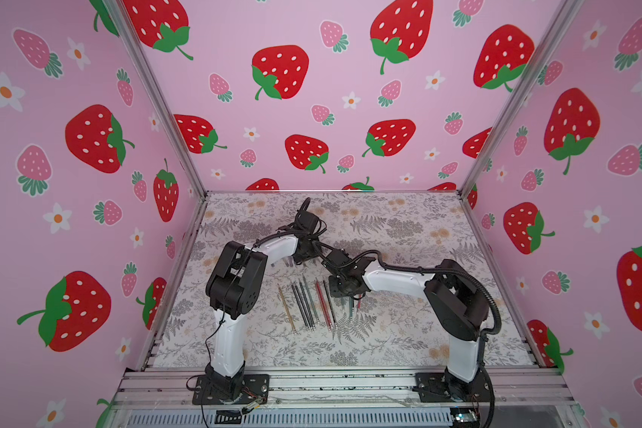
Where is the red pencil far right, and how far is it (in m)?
(327, 315), 0.887 m
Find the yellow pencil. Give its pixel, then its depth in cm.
(281, 292), 94.1 cm
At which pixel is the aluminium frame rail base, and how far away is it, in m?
(149, 396), 0.758 m
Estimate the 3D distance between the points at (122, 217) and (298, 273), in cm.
55.9
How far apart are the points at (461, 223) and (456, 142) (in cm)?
32.5
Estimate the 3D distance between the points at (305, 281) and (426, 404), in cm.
48.8
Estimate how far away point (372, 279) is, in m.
0.64
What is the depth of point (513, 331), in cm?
86.3
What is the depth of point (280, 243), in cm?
66.6
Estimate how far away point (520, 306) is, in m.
0.94
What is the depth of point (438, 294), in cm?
49.3
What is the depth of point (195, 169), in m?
1.16
